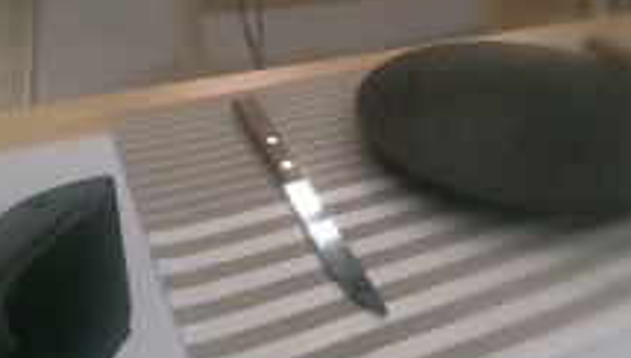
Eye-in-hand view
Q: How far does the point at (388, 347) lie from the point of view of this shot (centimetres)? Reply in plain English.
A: In camera coordinates, the point at (388, 347) has a depth of 26.0 centimetres.
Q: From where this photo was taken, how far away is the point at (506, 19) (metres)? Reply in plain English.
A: From where the picture was taken, the point at (506, 19) is about 1.944 metres away.
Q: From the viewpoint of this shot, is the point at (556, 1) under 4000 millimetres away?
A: Yep.
